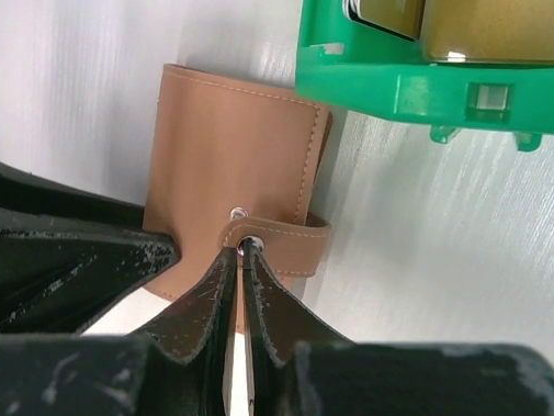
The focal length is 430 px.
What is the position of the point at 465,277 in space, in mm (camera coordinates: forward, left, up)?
(157, -67, -25)

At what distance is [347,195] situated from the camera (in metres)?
0.170

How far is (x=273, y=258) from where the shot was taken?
158 millimetres

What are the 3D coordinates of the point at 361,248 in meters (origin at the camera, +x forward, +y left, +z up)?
(0.172, -0.033, -0.016)

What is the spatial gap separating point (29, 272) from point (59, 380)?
14.7 cm

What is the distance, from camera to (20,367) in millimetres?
31

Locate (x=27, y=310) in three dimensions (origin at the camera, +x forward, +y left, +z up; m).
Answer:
(0.159, 0.095, -0.039)

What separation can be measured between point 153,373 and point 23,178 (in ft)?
0.580

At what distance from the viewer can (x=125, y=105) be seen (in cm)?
21.0

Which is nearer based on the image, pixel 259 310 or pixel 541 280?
pixel 259 310

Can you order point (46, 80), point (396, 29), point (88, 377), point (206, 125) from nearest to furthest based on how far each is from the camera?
point (88, 377), point (396, 29), point (206, 125), point (46, 80)

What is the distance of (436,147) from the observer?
0.500 feet

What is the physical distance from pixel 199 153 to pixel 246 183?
24mm

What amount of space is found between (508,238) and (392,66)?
0.095 m

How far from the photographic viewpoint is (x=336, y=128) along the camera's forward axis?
0.166 m

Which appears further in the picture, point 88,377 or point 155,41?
point 155,41

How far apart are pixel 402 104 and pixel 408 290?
0.342 feet

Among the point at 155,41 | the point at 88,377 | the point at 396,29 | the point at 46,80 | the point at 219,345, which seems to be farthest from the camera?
the point at 46,80

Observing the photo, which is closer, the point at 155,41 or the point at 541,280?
the point at 541,280

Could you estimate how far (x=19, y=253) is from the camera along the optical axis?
0.150m

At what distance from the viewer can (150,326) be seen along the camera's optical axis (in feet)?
0.266

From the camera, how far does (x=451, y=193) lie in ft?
0.503

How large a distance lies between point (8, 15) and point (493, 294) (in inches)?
11.07
